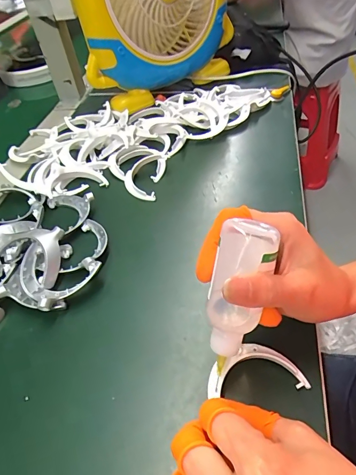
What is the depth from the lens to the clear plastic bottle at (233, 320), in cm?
22.4
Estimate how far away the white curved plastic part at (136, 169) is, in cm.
42.7
